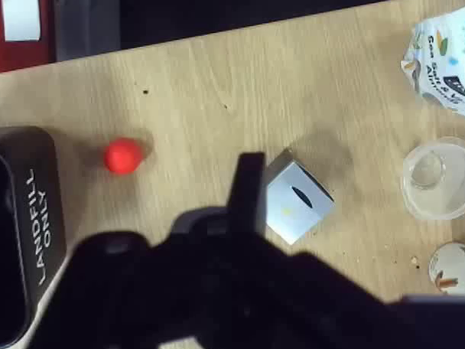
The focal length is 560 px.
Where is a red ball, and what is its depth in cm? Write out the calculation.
Position in the image: (125, 154)
Endpoints: (105, 156), (143, 156)
Size in pixels = 143 - 105 = 38 px
Actual size ≈ 3.9 cm
Depth = focal length · actual size / size in pixels = 560 · 3.9 / 38 = 57.5 cm
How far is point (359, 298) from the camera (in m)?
0.09
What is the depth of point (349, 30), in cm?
66.9
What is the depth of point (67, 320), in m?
0.09
